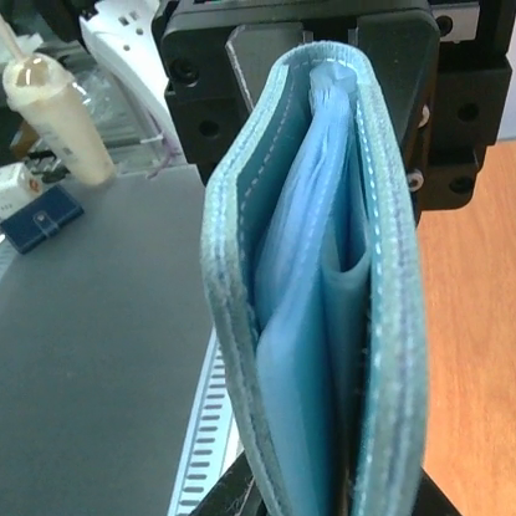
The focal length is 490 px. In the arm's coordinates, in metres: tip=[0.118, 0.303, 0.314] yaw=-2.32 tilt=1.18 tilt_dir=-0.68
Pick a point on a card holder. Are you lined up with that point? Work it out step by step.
Card holder: pixel (310, 266)
Where the gripper would land if lowered straight down: (325, 468)
Gap right in the picture ≈ 0.007 m (as if seen from straight overhead; perspective puts the point's pixel left of the landing spot)
Gap up in the picture ≈ 0.003 m
Picture right, in the arm's axes = (cos(yaw), sin(yaw)) = (cos(-2.32), sin(-2.32)) = (-0.681, -0.732)
Picture up, in the arm's axes = (-sin(yaw), cos(yaw)) = (0.732, -0.681)
Move = gap right × picture right + gap up × picture up = 0.007 × (-0.681, -0.732) + 0.003 × (0.732, -0.681) = (-0.003, -0.007) m
Target = tip + move = (0.118, 0.303) + (-0.003, -0.007) = (0.115, 0.296) m
Distance to move = √((-0.003)² + (-0.007)²) = 0.008 m
Lined up (within 0.02 m)? 0.008 < 0.02, so yes
